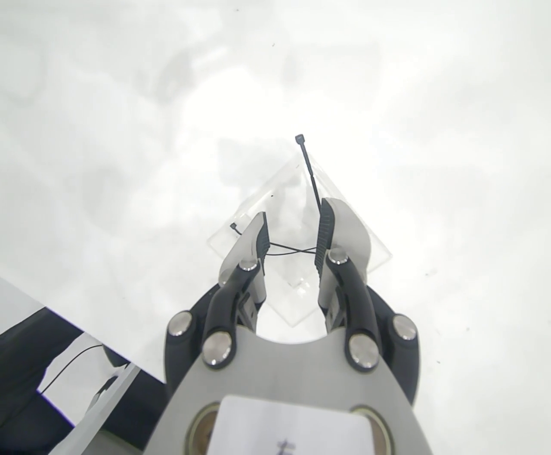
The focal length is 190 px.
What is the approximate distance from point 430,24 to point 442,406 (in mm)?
359

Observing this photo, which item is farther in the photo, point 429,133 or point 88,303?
point 88,303

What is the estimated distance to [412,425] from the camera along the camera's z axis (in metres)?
0.045

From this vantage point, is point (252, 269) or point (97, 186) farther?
point (97, 186)

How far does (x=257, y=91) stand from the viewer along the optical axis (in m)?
0.148

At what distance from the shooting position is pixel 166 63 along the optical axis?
0.146 meters

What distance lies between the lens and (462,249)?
0.171m

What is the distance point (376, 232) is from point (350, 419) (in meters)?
0.143

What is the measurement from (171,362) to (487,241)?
237 mm

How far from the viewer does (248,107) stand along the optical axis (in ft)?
0.496

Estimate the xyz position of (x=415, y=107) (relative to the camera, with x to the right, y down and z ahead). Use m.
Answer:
(0.095, -0.081, 0.148)

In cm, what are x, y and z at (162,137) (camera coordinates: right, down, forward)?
(-10.7, -6.2, 15.7)

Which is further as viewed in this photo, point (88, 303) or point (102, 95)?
point (88, 303)

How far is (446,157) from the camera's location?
6.09 inches

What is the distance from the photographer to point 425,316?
187mm

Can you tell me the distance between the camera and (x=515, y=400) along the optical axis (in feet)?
0.673

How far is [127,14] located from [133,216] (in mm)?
153

